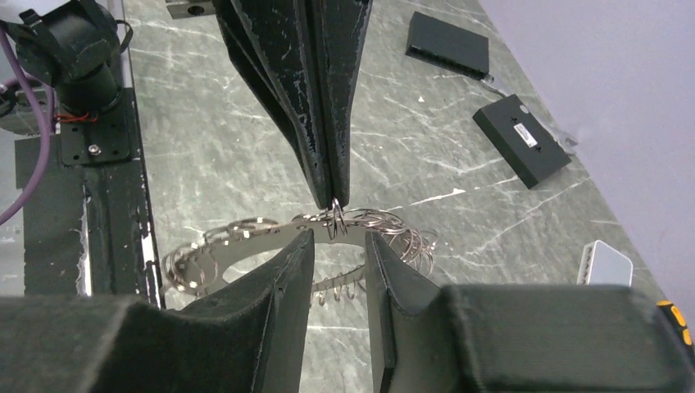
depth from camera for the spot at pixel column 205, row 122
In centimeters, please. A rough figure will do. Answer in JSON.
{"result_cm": 49}

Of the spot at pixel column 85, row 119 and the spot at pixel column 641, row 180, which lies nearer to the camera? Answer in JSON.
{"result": "spot at pixel column 85, row 119"}

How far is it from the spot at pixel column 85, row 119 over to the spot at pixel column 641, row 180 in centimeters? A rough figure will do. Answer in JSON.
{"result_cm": 82}

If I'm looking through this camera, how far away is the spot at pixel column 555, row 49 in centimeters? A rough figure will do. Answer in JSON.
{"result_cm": 66}

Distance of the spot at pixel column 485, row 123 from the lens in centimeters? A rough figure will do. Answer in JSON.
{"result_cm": 61}

